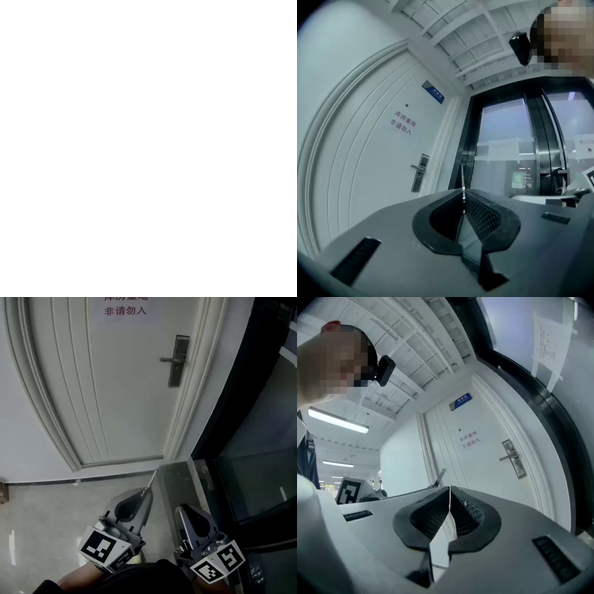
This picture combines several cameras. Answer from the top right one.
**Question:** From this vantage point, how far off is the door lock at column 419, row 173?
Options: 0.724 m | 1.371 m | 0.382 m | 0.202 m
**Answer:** 0.724 m

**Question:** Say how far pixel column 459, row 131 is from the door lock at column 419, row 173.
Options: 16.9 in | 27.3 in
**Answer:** 27.3 in

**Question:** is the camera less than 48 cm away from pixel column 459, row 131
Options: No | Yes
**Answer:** No

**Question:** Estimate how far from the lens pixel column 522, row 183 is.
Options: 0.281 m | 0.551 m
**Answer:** 0.551 m

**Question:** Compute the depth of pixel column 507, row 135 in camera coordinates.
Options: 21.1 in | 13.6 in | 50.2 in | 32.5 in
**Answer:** 32.5 in

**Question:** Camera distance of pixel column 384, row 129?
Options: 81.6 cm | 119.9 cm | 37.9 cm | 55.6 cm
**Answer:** 55.6 cm

